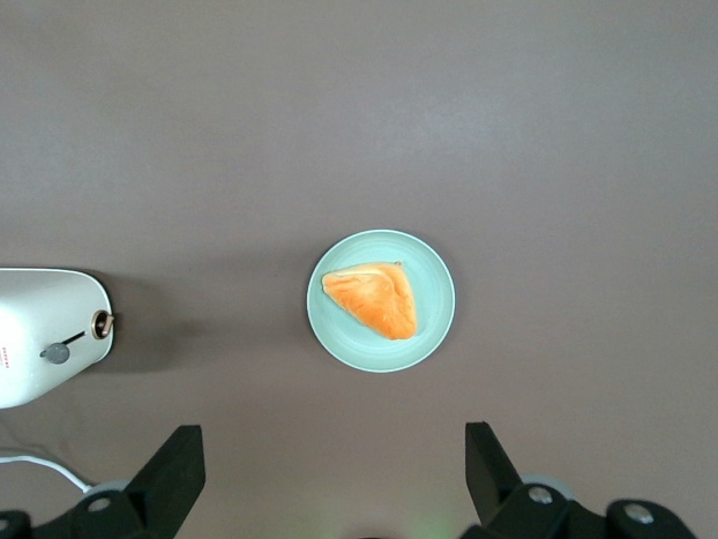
distance from camera to point 35,308 in mm? Reply in plain English.
=> Its depth is about 501 mm.
Camera distance of point 638,499 in mm? Reply in plain English.
=> Looks like 681 mm.
Tell me the distance between the camera and point 416,57. Report lengths in mm. Reply in plain English.
=> 569 mm or so.
How far is point 503,102 to point 35,308 in mm? Reply in plain English.
=> About 618 mm, straight-line.
